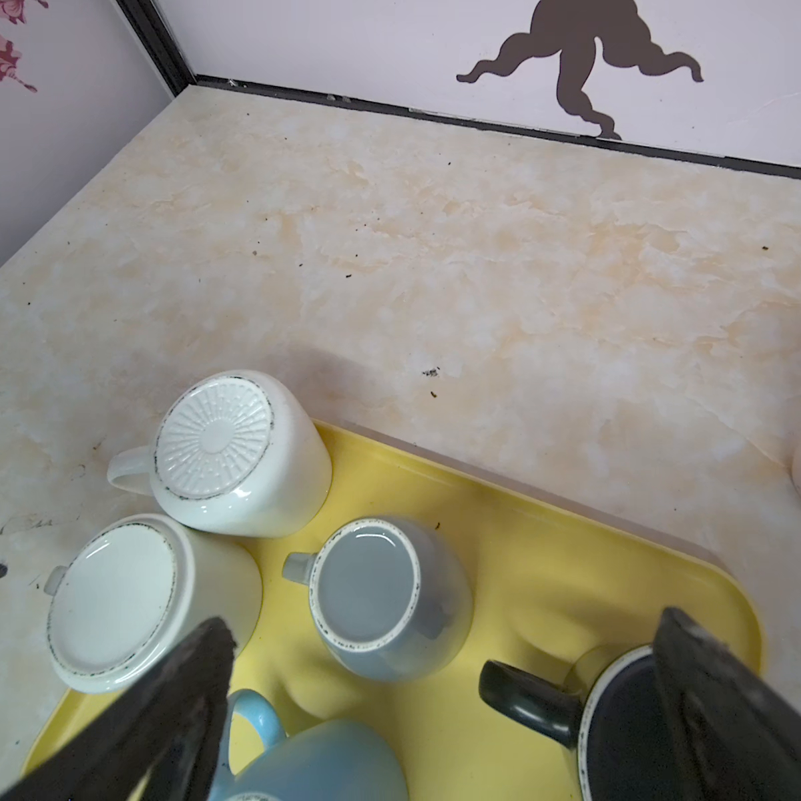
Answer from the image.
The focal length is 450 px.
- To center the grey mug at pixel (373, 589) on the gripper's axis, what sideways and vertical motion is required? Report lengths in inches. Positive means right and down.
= [-1.3, 3.1]
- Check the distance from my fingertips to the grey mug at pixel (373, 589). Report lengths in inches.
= 4.6
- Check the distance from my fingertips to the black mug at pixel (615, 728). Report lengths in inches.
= 4.8
